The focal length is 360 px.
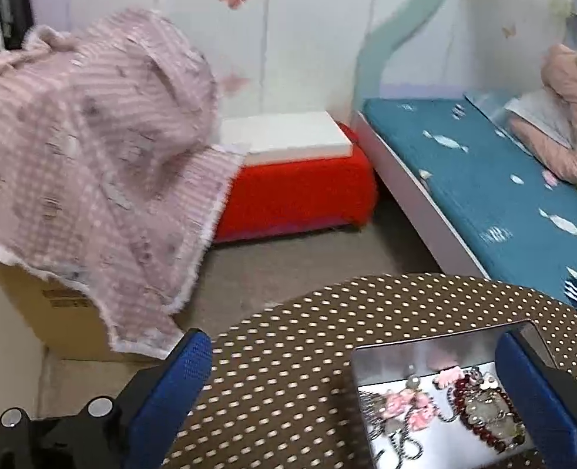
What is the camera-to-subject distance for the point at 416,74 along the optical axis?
1.356m

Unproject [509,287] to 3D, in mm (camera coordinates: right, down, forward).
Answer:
(229, 57, 325)

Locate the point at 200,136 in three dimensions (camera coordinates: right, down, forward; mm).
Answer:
(-276, -296, 1057)

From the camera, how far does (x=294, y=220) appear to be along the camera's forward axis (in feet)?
4.289

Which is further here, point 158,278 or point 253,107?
point 253,107

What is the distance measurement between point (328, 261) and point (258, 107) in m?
0.655

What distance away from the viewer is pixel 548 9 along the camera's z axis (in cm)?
115.0

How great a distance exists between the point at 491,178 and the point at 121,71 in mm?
1071

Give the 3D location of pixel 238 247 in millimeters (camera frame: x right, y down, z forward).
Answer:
(-190, 48, 1370)

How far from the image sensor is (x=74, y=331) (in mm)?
883

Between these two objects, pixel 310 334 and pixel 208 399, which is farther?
pixel 310 334

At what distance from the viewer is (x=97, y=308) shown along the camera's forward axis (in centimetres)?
75.7

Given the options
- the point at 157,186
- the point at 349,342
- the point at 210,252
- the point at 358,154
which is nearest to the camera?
the point at 349,342

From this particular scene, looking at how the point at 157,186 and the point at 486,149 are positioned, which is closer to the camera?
the point at 157,186

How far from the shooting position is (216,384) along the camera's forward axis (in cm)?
26.3

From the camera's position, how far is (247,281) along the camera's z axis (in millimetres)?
1248

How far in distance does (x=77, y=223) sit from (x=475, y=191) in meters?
1.005

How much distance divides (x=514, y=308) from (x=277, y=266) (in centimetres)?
103.3

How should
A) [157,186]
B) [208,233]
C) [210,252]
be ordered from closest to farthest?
[157,186]
[208,233]
[210,252]

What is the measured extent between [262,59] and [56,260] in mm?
979

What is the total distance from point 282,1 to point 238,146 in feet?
1.795

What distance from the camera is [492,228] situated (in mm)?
816

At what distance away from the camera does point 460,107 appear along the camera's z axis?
1.389m
